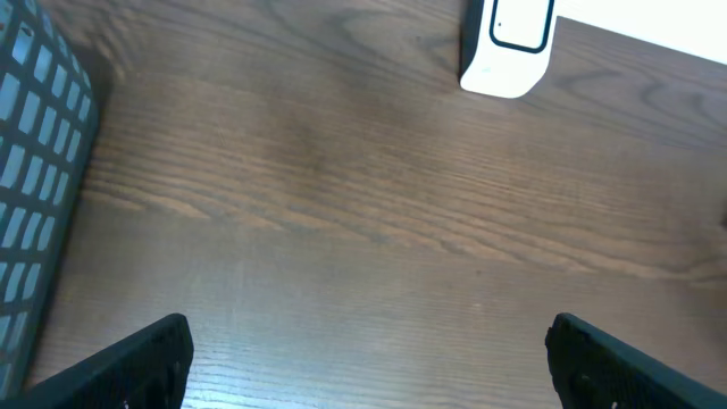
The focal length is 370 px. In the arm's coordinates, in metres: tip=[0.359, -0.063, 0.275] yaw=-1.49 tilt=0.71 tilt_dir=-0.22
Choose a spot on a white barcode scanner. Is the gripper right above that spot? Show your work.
White barcode scanner: at (508, 28)
Where the gripper would land: (294, 299)
Offset right in the image ≈ 0.210 m
Offset up in the image ≈ 0.289 m
Image right, in the arm's axes = (cos(yaw), sin(yaw)) = (cos(-1.49), sin(-1.49)) = (0.081, -0.997)
Image up, in the arm's axes = (-sin(yaw), cos(yaw)) = (0.997, 0.081)
Move = offset right × image right + offset up × image up = 0.210 × (0.081, -0.997) + 0.289 × (0.997, 0.081) = (0.305, -0.186) m
New position = tip + move = (0.359, -0.063) + (0.305, -0.186) = (0.664, -0.249) m
Length of the move = √(0.305² + (-0.186)²) = 0.357 m
Lined up (within 0.02 m)? 0.357 ≥ 0.02, so no
